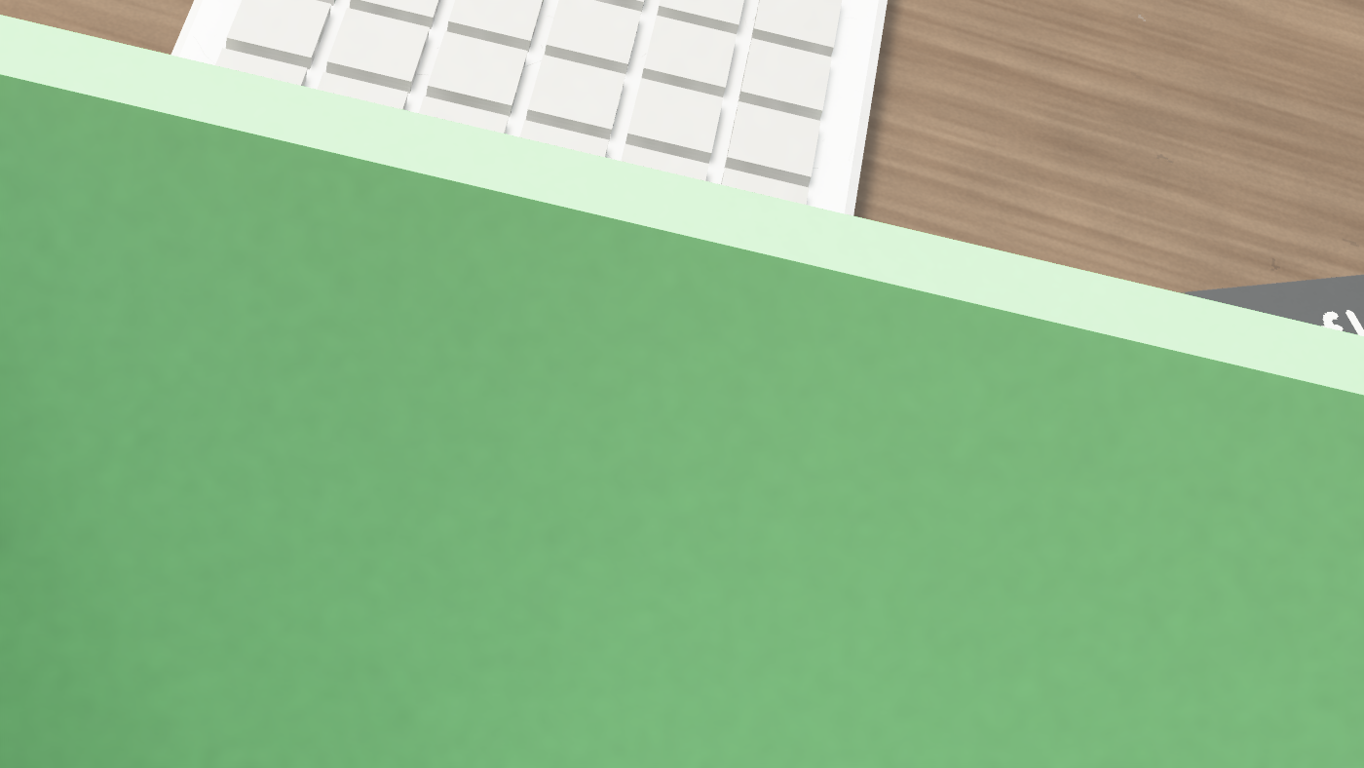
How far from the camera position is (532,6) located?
547 millimetres

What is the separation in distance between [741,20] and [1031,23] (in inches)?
2.86

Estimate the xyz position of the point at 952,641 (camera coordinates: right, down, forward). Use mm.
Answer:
(24, 23, 250)

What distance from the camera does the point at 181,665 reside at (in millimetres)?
269

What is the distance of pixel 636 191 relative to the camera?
222 millimetres

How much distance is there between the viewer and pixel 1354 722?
25.0 cm

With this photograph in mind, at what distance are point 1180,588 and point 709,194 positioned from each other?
5.4cm

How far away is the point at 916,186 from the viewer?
21.97 inches

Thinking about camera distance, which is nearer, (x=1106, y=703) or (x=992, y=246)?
(x=1106, y=703)

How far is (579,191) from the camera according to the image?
0.221m

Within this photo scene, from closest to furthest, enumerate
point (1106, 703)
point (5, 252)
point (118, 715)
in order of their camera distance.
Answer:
point (5, 252) → point (1106, 703) → point (118, 715)

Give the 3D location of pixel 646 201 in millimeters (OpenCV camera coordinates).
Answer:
(-3, -14, 221)

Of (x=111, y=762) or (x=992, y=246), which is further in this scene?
(x=992, y=246)

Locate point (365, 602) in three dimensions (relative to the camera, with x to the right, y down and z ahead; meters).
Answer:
(-0.029, 0.020, 0.258)

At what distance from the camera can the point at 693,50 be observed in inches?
21.54

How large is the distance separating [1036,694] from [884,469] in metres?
0.031

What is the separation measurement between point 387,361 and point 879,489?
0.042 meters

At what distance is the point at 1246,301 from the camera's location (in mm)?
446

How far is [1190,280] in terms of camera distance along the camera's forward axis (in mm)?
554

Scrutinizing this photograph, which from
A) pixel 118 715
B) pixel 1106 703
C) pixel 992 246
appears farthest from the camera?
pixel 992 246

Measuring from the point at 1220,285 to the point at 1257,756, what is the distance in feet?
1.013

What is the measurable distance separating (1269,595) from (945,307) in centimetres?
4.2

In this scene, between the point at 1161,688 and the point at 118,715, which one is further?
the point at 118,715
